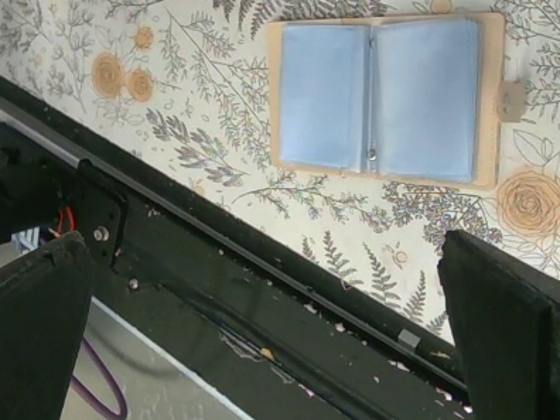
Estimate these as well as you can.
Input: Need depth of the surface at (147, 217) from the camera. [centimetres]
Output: Estimated at 53.1 centimetres.
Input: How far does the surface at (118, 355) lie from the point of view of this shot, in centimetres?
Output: The surface at (118, 355) sits about 59.4 centimetres away.
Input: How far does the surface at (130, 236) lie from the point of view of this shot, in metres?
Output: It's 0.548 metres away.
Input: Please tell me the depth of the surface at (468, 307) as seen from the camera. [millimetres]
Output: About 131 millimetres from the camera.
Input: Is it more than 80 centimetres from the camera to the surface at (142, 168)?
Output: no
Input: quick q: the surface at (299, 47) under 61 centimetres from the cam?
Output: yes
